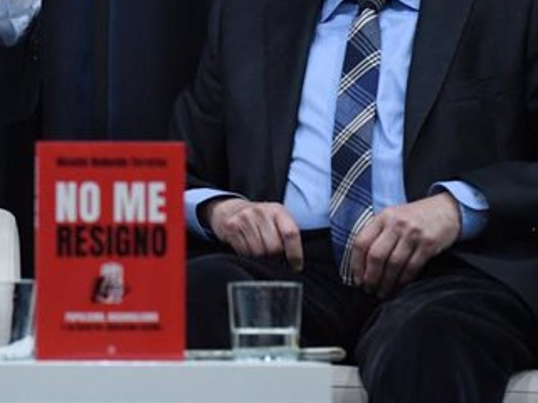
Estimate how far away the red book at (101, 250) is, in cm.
601.1
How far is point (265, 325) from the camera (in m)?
6.040
